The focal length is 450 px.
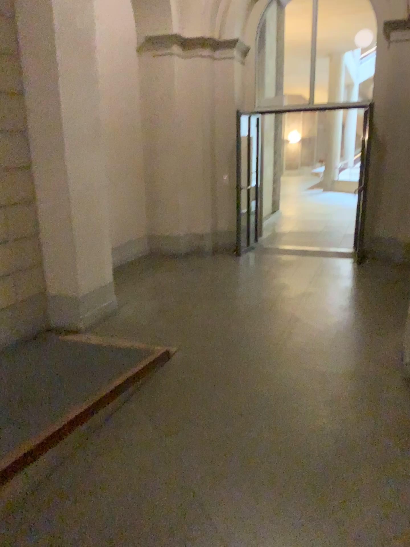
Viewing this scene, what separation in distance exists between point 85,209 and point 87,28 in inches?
57.6

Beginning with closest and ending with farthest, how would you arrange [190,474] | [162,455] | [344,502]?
[344,502], [190,474], [162,455]

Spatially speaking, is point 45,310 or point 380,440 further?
point 45,310

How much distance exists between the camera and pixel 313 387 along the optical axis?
3.09 m

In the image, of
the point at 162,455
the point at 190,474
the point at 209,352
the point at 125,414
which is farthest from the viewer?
the point at 209,352

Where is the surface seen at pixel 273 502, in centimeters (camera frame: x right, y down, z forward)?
(31, 106, 208)

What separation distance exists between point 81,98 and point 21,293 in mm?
1696

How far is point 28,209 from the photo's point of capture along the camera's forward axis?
148 inches

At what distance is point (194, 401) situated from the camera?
2.93 m

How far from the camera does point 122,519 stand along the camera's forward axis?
6.56ft

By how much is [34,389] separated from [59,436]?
2.33 feet

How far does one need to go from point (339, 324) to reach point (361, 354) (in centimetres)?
64

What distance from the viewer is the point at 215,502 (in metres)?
2.09

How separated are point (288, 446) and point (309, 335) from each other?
1.59 meters

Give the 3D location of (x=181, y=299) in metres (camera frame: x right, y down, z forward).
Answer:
(-0.26, 0.30, 4.94)

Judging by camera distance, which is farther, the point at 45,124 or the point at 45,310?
the point at 45,310

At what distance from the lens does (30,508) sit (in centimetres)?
206

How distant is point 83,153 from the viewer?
3871 millimetres

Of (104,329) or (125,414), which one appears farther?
(104,329)

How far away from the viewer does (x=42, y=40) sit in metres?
3.57

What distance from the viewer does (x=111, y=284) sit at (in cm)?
458

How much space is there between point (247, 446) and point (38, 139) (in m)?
2.88

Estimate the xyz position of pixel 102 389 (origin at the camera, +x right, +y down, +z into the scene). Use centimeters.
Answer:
(-64, 72, 282)
